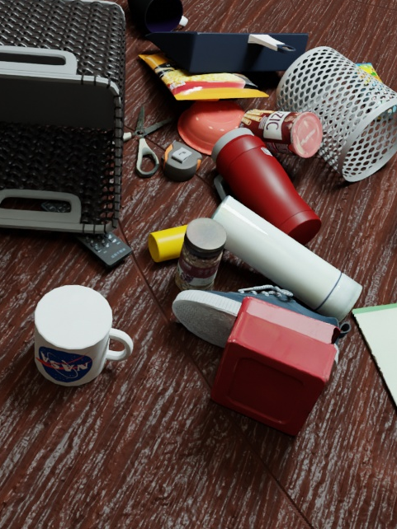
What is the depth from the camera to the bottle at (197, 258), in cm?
103.6
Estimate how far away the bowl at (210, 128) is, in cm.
127.2
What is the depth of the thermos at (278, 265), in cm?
105.6
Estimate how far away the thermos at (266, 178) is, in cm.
115.9
